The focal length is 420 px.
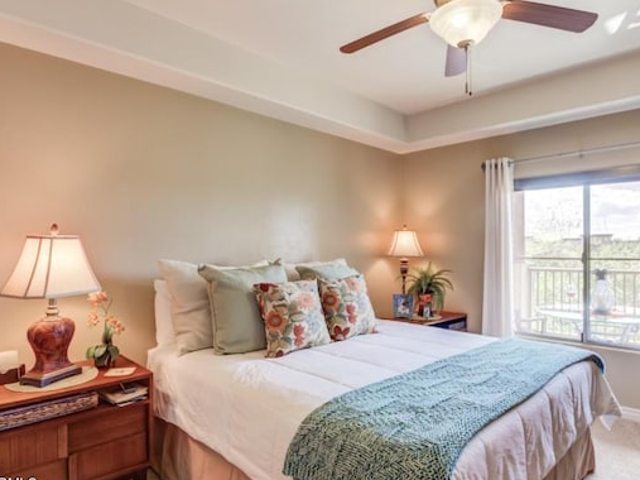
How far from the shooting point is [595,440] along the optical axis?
2.75 metres

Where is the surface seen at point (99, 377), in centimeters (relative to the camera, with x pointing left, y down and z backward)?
(104, 65, -210)

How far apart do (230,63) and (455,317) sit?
2.77m

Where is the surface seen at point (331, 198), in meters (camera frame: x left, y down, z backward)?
(-0.11, -0.37, -3.87)

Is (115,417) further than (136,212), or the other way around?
(136,212)

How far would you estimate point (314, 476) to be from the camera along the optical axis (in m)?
1.41

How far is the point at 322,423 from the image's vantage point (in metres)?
1.50

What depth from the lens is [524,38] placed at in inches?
101

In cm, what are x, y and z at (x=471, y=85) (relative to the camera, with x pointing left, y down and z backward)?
(-122, -125, -334)

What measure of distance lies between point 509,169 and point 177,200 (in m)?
2.75

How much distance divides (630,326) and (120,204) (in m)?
3.75

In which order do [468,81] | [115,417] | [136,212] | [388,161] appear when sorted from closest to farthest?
[115,417] → [136,212] → [468,81] → [388,161]

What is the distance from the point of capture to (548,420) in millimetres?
1683

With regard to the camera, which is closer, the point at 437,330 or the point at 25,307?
the point at 25,307

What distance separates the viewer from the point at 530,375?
1839mm

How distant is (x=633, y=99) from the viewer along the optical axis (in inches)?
110

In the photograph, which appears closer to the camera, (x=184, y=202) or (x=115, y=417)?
(x=115, y=417)

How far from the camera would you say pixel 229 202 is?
3.14m

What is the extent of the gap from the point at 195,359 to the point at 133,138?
140 cm

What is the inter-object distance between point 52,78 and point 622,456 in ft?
13.1

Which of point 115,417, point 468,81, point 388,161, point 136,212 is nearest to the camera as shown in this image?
point 115,417

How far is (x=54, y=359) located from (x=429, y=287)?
2.82 meters

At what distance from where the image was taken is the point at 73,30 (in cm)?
218
